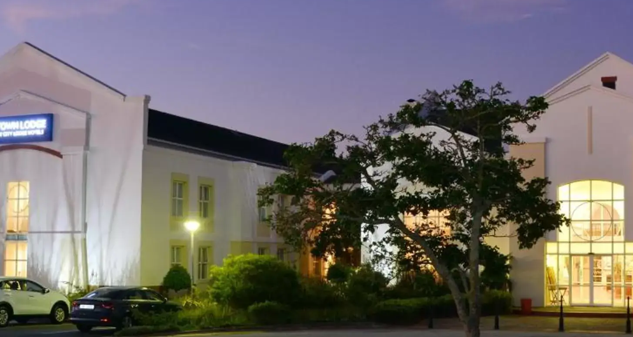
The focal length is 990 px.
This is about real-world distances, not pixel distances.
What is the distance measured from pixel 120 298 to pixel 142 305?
70cm

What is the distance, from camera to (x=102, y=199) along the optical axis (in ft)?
130

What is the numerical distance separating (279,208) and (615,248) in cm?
2288

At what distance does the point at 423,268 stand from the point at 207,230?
16.2 metres

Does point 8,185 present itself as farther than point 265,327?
Yes

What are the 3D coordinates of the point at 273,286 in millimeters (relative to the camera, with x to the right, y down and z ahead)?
(-1304, 3609, 30368)

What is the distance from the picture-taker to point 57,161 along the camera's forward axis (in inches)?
1596

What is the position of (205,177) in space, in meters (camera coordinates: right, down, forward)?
(-4.78, 0.39, 43.22)

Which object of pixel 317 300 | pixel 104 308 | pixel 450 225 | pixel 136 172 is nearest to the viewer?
pixel 450 225

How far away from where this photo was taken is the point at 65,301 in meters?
32.5

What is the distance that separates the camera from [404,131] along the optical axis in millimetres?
17036

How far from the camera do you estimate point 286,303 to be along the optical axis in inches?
1205

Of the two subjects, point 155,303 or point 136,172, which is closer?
point 155,303

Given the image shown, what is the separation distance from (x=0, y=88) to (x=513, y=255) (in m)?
22.1

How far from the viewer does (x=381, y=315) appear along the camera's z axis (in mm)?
31206

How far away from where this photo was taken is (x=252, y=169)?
4613 centimetres

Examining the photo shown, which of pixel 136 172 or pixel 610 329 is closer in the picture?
pixel 610 329

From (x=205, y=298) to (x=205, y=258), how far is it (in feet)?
34.7

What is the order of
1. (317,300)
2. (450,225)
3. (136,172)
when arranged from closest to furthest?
(450,225) → (317,300) → (136,172)

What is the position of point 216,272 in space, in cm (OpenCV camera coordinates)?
(-318, 331, 3173)

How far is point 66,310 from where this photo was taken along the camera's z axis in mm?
32586

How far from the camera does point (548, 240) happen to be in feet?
124

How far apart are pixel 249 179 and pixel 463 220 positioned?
97.1 ft
